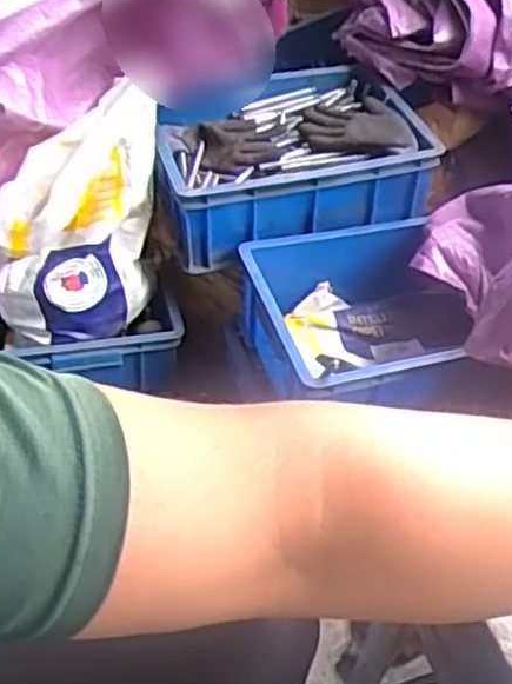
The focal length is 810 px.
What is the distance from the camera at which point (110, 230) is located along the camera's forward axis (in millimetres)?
1137

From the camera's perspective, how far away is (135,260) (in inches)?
46.70

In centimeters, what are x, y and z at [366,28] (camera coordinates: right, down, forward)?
(17.8, -50.1, 130.8)

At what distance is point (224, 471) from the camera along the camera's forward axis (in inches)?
12.25

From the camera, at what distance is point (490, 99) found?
4.209 ft

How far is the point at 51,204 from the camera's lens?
105.6 centimetres

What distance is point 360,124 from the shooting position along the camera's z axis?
4.014 feet

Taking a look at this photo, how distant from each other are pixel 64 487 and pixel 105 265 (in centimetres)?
89.5

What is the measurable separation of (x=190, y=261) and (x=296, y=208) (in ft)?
0.57

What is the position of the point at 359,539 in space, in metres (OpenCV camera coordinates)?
(0.041, 0.079, 0.317)

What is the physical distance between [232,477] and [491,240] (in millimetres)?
857

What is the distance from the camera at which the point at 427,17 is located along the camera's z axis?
1205mm

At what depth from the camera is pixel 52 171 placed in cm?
103.5

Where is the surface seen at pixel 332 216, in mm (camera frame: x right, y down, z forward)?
(113, -186, 1196)

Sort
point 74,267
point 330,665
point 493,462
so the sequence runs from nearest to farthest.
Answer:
point 493,462
point 330,665
point 74,267

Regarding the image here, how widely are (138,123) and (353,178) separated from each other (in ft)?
1.02

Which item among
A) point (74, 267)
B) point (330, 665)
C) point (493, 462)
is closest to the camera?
point (493, 462)

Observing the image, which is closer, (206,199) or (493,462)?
(493,462)

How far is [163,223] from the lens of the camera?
1174 mm

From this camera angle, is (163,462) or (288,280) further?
(288,280)

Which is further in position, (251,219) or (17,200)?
(251,219)

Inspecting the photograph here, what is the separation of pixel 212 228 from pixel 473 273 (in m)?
0.38

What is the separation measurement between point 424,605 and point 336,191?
891mm
